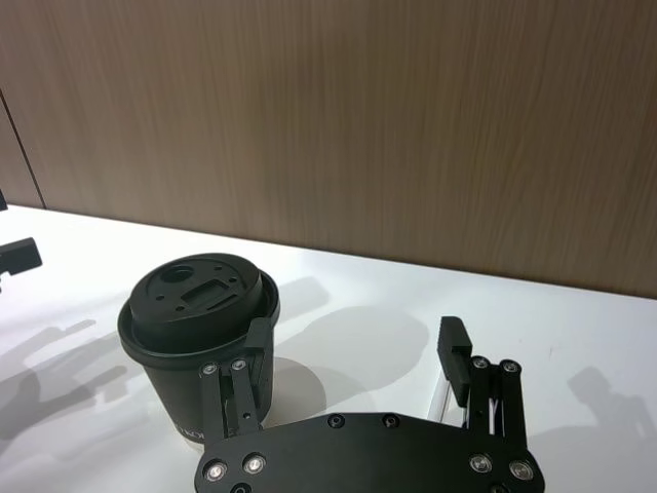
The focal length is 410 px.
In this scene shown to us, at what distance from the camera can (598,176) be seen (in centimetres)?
34.6

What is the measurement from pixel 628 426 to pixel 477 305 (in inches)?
5.72

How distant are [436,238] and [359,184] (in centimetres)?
9.9

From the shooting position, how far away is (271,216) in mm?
475

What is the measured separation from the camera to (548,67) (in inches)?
12.63

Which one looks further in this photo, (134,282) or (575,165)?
(134,282)

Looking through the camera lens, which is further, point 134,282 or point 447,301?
point 134,282

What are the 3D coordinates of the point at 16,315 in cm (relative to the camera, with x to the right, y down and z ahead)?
(-30.0, 6.7, 38.2)

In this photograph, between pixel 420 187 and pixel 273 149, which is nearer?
pixel 420 187

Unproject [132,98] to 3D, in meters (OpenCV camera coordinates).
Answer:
(-0.226, -0.169, 0.456)

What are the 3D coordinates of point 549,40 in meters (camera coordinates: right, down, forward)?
(0.171, -0.161, 0.312)

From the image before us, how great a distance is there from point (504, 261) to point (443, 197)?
92 millimetres

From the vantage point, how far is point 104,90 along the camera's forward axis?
46.5 centimetres

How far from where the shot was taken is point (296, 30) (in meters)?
0.368

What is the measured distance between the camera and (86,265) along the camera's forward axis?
1.500 ft

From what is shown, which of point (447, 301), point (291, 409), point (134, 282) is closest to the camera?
point (291, 409)

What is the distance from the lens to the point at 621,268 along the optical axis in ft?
1.233

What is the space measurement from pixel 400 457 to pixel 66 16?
0.545 m

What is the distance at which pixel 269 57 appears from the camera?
1.271ft

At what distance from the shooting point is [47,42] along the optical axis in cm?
45.9

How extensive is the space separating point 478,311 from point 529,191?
4.74 inches

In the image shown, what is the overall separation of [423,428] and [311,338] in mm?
240

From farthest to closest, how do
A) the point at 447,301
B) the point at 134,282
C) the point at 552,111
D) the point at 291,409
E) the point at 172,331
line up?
the point at 134,282 > the point at 447,301 > the point at 552,111 > the point at 291,409 > the point at 172,331
